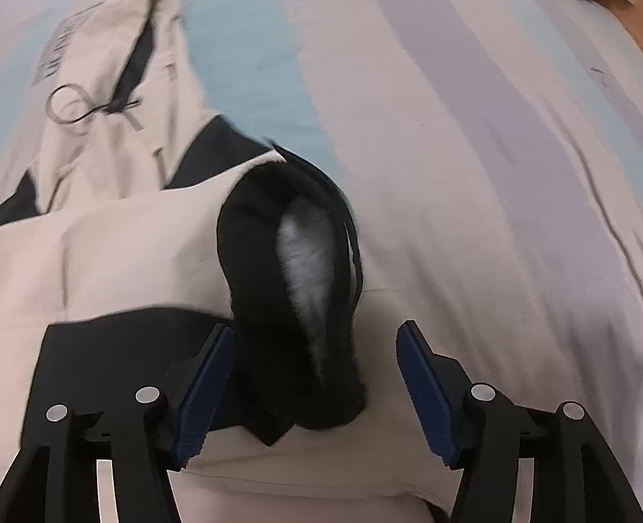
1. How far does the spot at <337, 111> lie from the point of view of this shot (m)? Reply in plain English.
The distance between the lens and the spot at <337, 111> is 0.294 m.
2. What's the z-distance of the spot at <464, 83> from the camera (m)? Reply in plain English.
The depth of the spot at <464, 83> is 0.329 m.
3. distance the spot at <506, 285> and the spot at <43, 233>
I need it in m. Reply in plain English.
The direct distance between the spot at <506, 285> and the spot at <43, 233> works out to 0.366 m.
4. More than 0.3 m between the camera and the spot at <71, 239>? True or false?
false
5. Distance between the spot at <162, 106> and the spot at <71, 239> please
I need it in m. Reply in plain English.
Straight-line distance, the spot at <162, 106> to the spot at <71, 239>: 0.139 m.
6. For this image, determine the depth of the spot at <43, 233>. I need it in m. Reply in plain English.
Along the camera's viewing axis, the spot at <43, 233> is 0.200 m out.
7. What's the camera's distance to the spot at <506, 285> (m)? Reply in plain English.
Along the camera's viewing axis, the spot at <506, 285> is 0.214 m out.
